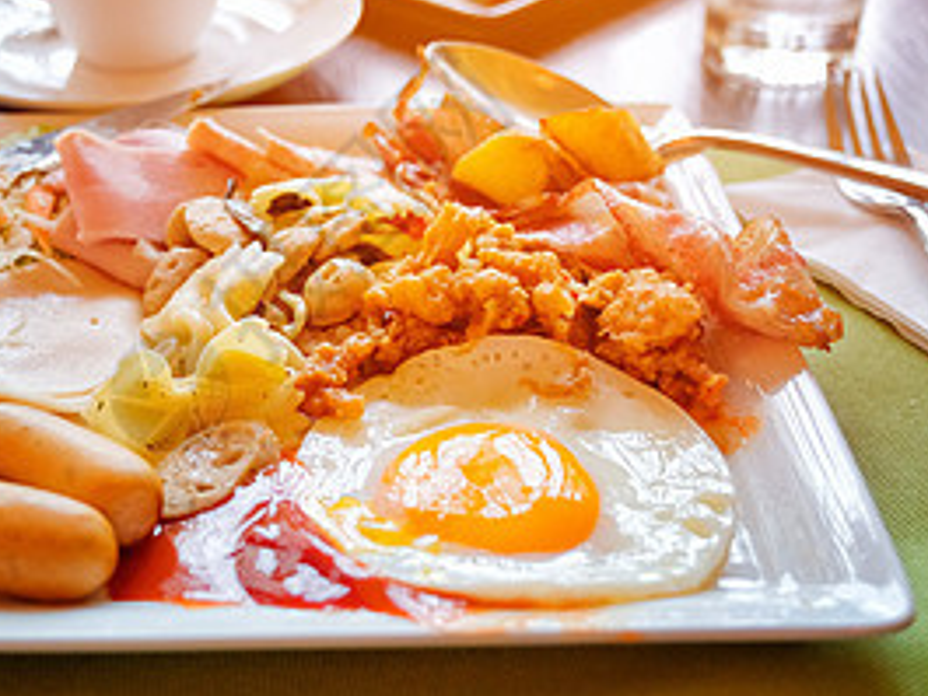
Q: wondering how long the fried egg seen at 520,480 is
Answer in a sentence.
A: The longest visible dimension of the fried egg seen at 520,480 is 0.099 m.
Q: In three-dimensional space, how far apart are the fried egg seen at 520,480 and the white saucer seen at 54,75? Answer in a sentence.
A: Going straight from the fried egg seen at 520,480 to the white saucer seen at 54,75 covers 0.262 m.
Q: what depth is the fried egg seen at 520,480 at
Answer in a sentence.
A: The distance from the camera to the fried egg seen at 520,480 is 0.449 m.
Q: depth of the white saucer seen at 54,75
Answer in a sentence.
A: Relative to the camera, the white saucer seen at 54,75 sits at a depth of 0.648 m.
